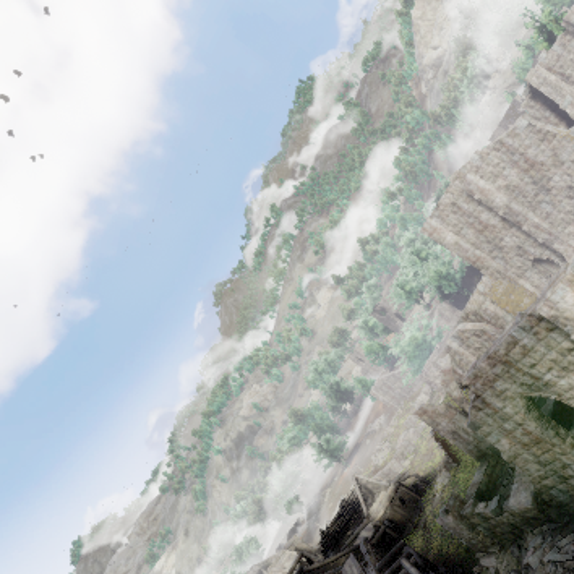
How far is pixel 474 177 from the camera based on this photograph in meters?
35.3

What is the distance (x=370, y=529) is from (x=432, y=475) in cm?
924

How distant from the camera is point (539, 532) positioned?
2096cm

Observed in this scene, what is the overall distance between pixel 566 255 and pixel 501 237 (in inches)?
187

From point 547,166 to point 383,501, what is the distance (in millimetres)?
33865

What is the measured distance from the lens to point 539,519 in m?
20.6

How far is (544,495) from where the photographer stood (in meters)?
20.2

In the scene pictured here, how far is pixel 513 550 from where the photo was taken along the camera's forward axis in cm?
2231

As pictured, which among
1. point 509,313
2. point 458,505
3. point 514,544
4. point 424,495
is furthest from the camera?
point 424,495

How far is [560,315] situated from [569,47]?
30246 mm

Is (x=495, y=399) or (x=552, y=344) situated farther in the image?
(x=495, y=399)

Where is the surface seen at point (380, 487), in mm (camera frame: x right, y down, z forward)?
(9883, 20617, 51580)

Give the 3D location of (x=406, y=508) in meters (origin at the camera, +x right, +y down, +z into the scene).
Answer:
(11.87, 21.58, 48.53)

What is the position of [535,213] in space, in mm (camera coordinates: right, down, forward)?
(17351, -5036, 34397)

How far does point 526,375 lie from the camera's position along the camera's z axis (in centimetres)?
1756

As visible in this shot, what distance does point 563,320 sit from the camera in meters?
15.2

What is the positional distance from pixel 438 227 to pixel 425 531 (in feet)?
74.9

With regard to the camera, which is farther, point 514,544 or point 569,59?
point 569,59

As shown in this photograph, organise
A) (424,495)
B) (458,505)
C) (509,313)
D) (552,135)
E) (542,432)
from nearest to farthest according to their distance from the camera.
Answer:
(542,432)
(458,505)
(552,135)
(509,313)
(424,495)

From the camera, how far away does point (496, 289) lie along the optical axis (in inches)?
1434

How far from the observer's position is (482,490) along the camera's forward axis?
1019 inches

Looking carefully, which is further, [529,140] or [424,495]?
[424,495]

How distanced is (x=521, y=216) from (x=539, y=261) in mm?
4164
